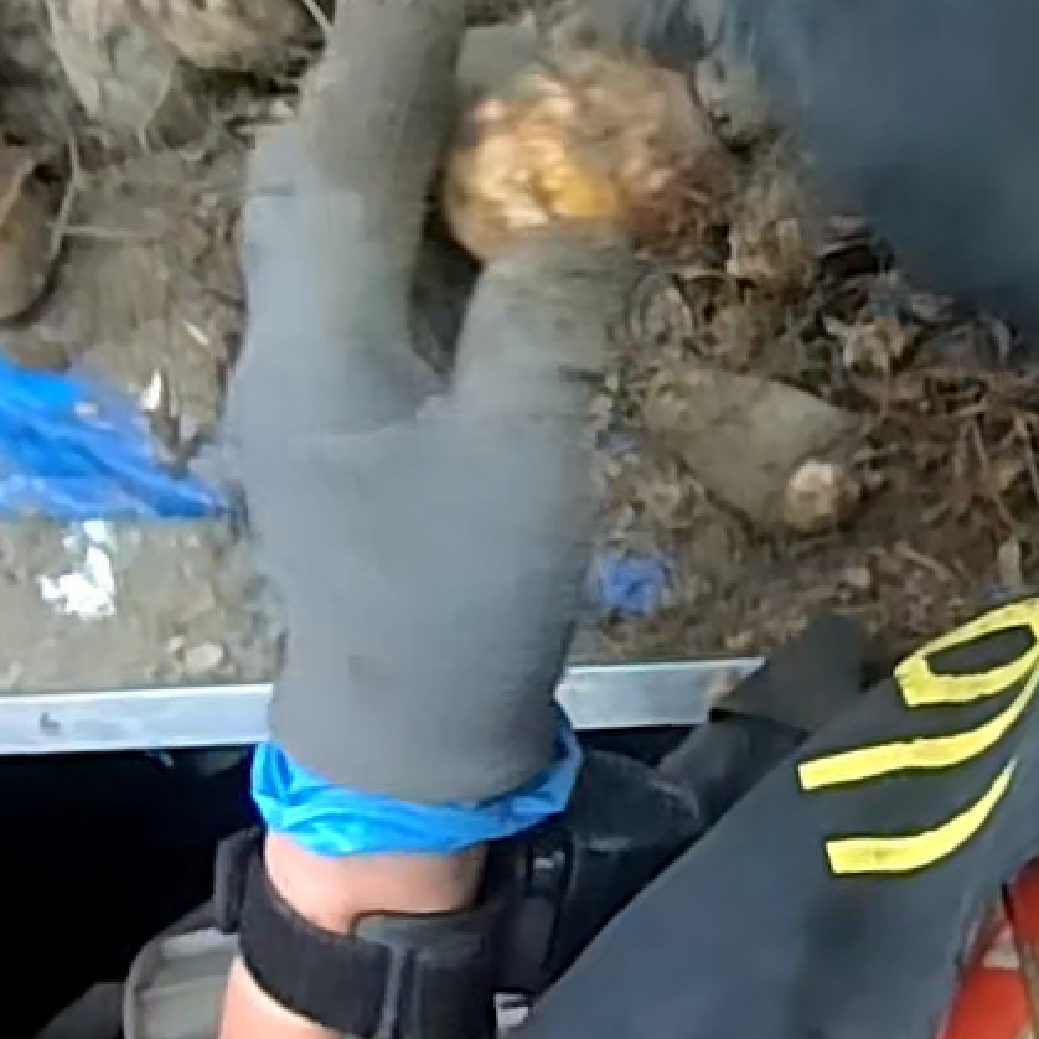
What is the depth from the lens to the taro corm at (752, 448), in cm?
47.1
